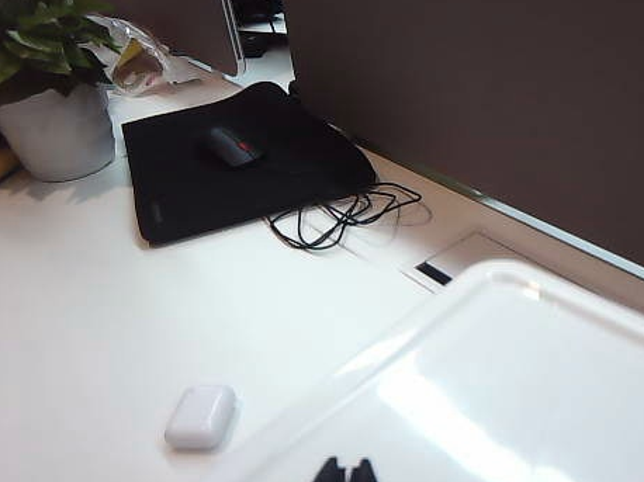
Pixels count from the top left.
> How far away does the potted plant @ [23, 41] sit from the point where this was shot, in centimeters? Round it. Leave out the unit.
73
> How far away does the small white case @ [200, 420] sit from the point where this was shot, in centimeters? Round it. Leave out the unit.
49
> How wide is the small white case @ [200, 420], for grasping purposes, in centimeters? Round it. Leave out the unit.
4
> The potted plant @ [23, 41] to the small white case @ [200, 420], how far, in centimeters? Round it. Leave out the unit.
52
